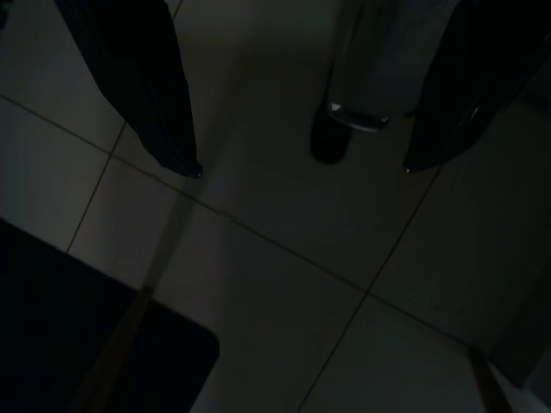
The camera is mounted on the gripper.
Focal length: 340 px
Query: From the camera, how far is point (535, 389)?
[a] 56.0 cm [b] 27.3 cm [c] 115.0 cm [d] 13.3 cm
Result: [a]
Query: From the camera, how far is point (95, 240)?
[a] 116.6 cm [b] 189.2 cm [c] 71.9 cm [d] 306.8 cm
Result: [c]
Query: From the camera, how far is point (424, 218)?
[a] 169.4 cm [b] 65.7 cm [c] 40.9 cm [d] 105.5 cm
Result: [b]
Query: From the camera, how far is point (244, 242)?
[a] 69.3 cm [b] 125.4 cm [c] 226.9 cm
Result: [a]
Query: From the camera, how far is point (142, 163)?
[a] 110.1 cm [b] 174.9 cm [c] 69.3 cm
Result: [c]
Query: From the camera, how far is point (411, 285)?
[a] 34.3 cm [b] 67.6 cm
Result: [b]
